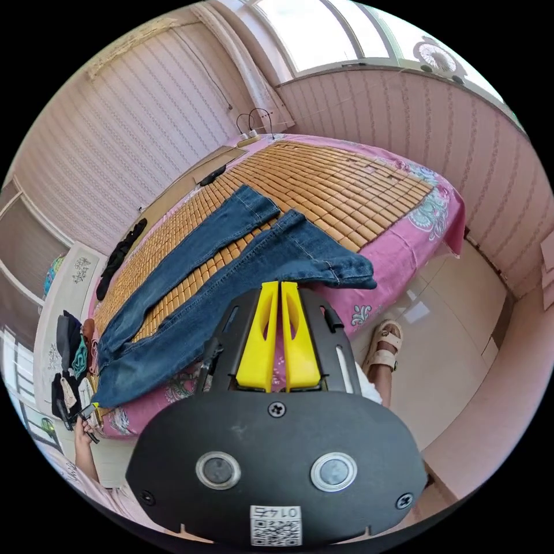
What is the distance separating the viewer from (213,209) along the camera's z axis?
0.56 metres

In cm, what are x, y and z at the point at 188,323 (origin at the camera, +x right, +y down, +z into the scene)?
(-20.3, 9.2, 32.7)

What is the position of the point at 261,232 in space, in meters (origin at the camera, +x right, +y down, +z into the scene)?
(-0.036, -0.111, 0.350)

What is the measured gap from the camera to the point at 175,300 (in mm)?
401

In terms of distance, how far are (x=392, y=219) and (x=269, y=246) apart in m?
0.27

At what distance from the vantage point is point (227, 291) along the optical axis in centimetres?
33.0

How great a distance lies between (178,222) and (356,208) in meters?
0.76

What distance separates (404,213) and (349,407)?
0.39 meters

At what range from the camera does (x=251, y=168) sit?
628 mm

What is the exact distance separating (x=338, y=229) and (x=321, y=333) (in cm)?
28.6

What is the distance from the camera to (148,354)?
339 mm

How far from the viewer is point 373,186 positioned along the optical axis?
1.077 ft

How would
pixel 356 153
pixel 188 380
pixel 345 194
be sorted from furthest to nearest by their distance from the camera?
pixel 356 153 > pixel 345 194 > pixel 188 380

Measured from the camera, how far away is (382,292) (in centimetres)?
25.1

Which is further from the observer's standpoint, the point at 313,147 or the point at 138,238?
the point at 138,238

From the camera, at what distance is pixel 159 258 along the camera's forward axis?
0.58 metres

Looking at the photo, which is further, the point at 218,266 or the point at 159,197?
the point at 159,197

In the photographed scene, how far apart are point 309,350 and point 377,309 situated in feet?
0.84

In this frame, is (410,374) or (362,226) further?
(410,374)

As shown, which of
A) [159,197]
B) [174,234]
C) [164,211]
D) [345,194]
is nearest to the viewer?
[345,194]

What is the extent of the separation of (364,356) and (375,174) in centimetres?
66.6

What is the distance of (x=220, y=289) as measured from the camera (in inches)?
13.22

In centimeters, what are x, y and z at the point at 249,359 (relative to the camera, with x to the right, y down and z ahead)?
(-1.2, 3.4, 6.6)
